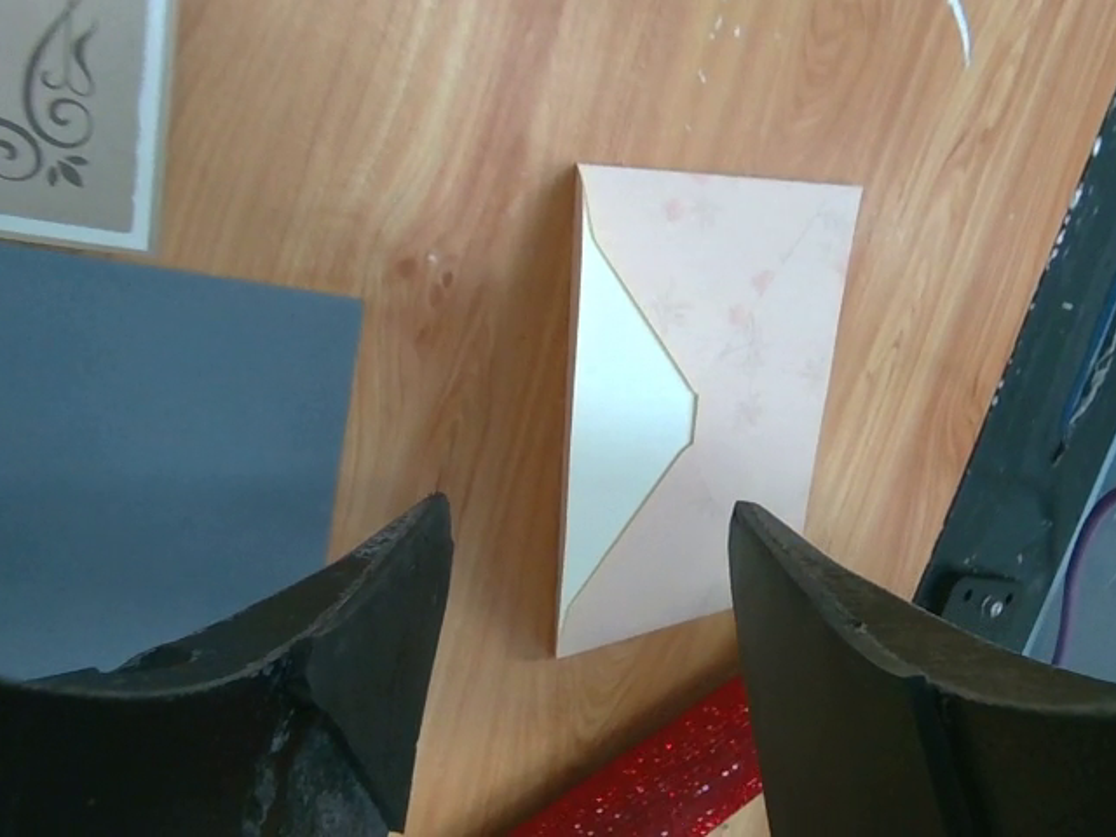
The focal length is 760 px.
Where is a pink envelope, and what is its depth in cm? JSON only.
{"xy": [710, 251], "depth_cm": 24.3}
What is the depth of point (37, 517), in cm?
17.1
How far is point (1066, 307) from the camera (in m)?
0.36
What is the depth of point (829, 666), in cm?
8.8
